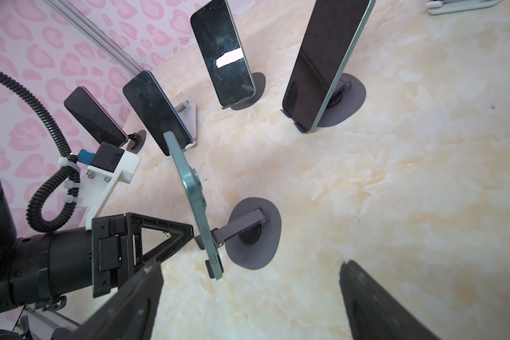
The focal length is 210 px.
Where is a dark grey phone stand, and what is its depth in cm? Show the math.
Pixel: (249, 234)
Edge pixels: (229, 257), (277, 208)
Size in pixels = √((277 − 229)² + (257 − 208)²) = 69 px
Real size ≈ 8.6 cm
Distance from the camera = focal length × real size / size in pixels = 210 × 8.6 / 69 = 26.2 cm
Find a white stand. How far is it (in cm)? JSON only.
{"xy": [480, 1], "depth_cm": 23.4}
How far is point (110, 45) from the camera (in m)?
0.745
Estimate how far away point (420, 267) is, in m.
0.174
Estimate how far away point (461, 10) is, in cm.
24.7
